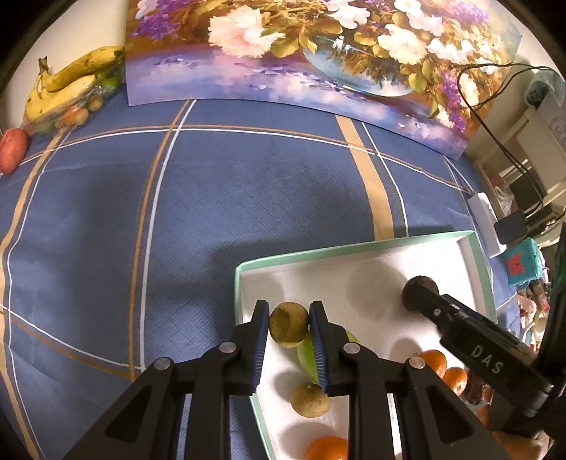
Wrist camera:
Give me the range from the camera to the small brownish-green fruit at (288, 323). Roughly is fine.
110 mm.
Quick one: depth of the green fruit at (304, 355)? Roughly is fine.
118 mm.
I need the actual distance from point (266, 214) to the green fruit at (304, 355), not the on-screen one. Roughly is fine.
105 mm.
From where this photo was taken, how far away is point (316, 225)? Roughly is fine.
171 mm.
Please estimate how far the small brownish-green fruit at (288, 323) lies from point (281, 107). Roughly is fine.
248 mm.
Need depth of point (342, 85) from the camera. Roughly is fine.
213 mm.
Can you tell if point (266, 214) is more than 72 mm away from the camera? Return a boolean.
True
